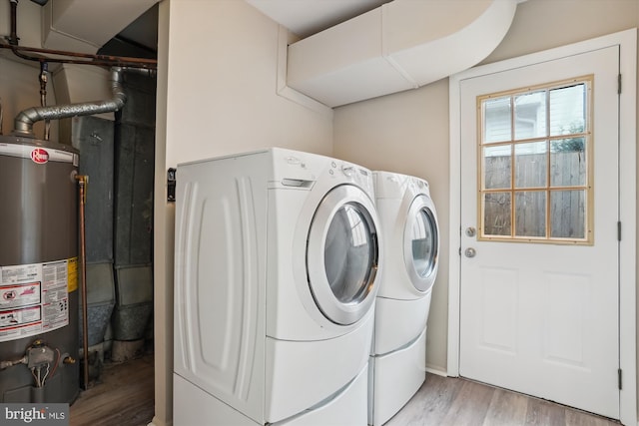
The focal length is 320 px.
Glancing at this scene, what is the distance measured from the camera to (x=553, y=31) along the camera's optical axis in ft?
6.49

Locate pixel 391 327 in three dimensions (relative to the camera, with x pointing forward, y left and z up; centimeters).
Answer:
(176, -40, -64)

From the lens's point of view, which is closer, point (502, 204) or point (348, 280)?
point (348, 280)

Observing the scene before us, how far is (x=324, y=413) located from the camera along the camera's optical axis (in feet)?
4.33

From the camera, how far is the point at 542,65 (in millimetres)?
2002

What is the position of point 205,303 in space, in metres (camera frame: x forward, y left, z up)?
(1.42, 0.51, -0.41)

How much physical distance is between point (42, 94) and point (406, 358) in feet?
9.16

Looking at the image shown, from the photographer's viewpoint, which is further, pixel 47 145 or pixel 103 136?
pixel 103 136

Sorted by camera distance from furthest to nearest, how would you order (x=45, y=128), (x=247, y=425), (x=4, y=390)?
(x=45, y=128)
(x=4, y=390)
(x=247, y=425)

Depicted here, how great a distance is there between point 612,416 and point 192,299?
237 cm

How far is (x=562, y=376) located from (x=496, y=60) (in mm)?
2054

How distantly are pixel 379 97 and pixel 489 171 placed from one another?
41.4 inches

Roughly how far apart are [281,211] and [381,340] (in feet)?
3.35

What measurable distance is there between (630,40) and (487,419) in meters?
2.25

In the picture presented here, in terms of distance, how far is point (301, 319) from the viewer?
1.19m

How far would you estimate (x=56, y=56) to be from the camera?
2.16m

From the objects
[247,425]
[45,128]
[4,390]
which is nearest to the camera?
[247,425]

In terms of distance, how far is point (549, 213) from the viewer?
1.98 m

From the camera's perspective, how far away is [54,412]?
5.52ft

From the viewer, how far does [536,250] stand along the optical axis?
201cm

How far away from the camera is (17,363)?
5.18ft

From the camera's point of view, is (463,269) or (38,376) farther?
(463,269)

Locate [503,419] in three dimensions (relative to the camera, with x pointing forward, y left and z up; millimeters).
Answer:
(1791, -1036, -1162)
